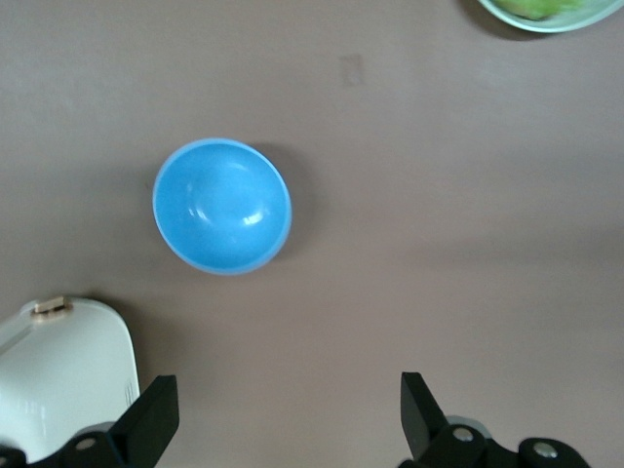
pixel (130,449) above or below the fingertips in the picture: below
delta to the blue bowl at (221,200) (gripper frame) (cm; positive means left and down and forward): 9.1, -8.1, 25.4
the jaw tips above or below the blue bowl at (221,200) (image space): below
